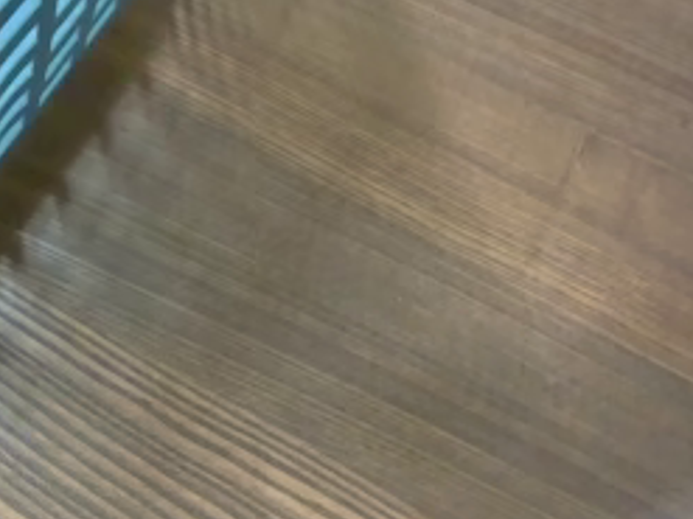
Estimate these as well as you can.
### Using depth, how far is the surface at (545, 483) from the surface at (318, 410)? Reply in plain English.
The segment joining the surface at (545, 483) and the surface at (318, 410) has a length of 10.6 cm.

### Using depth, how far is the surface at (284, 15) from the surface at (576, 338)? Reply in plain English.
The segment joining the surface at (284, 15) and the surface at (576, 338) has a length of 21.5 cm.

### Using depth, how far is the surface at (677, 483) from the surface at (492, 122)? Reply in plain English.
The segment joining the surface at (677, 483) and the surface at (492, 122) has a length of 19.2 cm.

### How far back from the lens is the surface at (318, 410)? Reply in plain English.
Judging by eye, the surface at (318, 410) is 40.3 cm from the camera.

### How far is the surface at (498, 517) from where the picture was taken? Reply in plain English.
In camera coordinates, the surface at (498, 517) has a depth of 41.0 cm.

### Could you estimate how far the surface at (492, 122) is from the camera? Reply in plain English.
The surface at (492, 122) has a depth from the camera of 48.9 cm.

